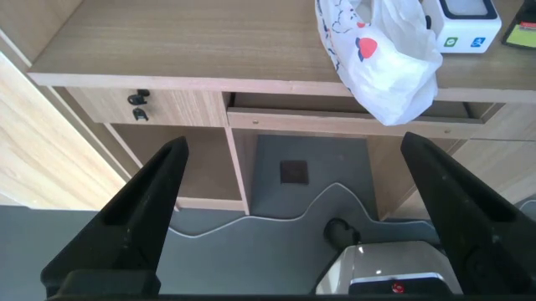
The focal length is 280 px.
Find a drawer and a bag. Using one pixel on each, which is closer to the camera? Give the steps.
Drawer: pixel (176, 107), depth ≈ 49.7 cm
Bag: pixel (378, 43), depth ≈ 31.5 cm
Comparison: 31.5 < 49.7
Answer: bag
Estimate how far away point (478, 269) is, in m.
0.082
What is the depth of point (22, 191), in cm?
83.2
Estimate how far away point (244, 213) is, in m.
0.990
